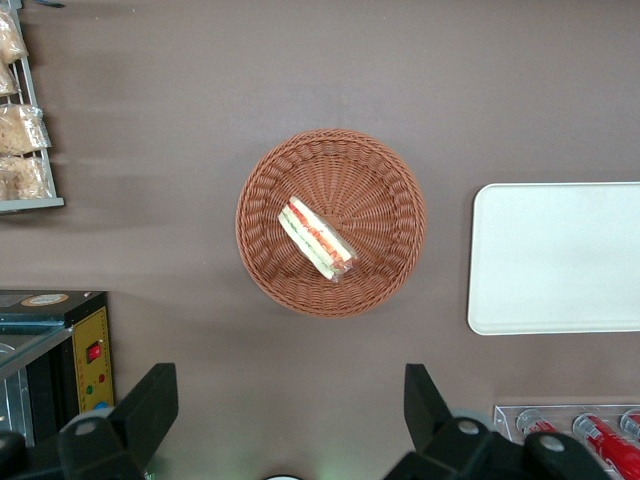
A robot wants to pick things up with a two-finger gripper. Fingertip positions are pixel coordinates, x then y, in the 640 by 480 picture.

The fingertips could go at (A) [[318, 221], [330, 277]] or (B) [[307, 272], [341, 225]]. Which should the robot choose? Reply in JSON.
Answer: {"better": "B", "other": "slips"}

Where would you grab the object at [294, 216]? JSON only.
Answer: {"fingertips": [[296, 254], [331, 218]]}

